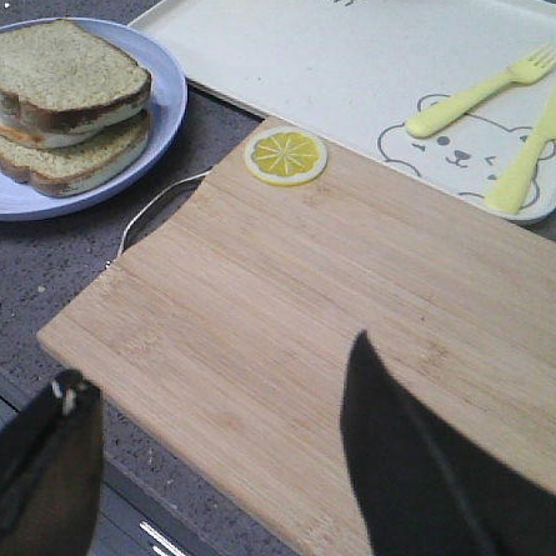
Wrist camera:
In image terms, is the needed movement of the bread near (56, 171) to the left or to the right to align it with the gripper?
Answer:
right
Sideways direction to move the gripper toward the sandwich?
Answer:
left
Would a 70 cm forward shift leave the gripper's fingertips short of the sandwich?
Answer:
no
After a forward step of 21 cm, would the gripper's fingertips sit short of the bread?
Answer:
yes
